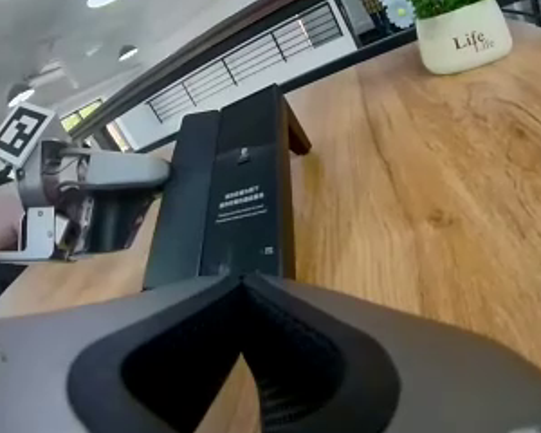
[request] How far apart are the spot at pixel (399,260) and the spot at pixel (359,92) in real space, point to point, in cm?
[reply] 32 centimetres
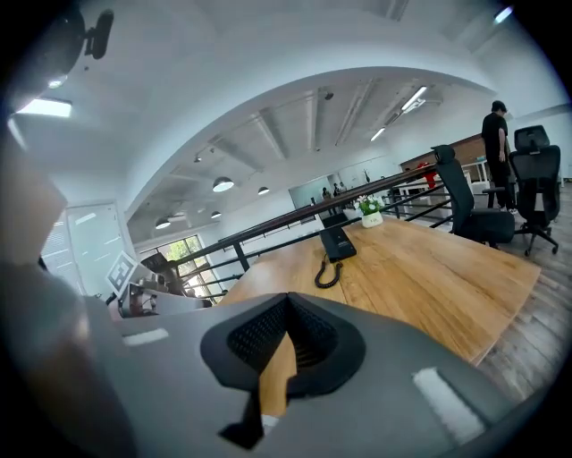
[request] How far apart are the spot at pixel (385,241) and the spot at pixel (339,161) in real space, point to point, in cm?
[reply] 629 centimetres
